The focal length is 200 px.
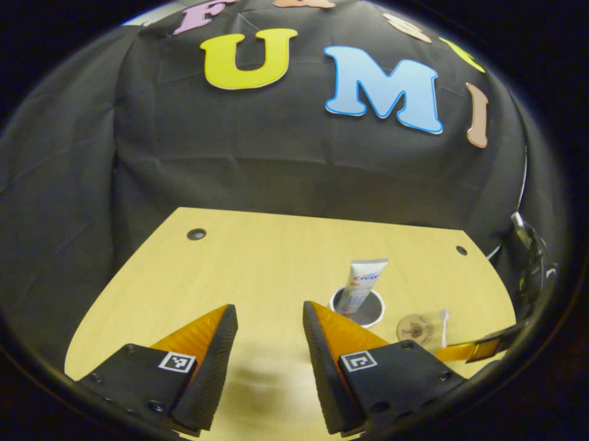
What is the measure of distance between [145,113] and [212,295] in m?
0.839

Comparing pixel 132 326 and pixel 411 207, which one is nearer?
pixel 132 326

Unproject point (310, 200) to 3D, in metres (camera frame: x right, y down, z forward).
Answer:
(0.057, -0.080, 0.689)

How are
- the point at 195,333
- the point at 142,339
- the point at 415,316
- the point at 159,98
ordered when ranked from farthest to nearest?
the point at 159,98, the point at 415,316, the point at 142,339, the point at 195,333

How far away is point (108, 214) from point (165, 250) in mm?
525

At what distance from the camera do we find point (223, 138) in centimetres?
58.6

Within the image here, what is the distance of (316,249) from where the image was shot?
0.506m

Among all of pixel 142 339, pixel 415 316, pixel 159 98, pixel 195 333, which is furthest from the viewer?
pixel 159 98

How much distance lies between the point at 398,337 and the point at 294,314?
22.7 cm

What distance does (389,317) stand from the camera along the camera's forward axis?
1.077 feet

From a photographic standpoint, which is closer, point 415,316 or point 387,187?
point 415,316

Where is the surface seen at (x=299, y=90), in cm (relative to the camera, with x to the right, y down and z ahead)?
(3.0, -46.2, 48.2)

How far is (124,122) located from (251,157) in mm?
674

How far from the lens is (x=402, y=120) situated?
48.9 cm

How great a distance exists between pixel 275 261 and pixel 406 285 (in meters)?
0.344

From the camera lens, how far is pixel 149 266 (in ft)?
1.208

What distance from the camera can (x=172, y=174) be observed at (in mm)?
665

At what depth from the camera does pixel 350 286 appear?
228 mm

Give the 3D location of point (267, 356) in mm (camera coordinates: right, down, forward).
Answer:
(-35, 252, 241)

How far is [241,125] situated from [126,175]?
64.5 cm

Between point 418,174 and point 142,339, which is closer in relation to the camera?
point 142,339

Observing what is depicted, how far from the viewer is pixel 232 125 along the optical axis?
55.8cm

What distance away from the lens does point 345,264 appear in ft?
1.526
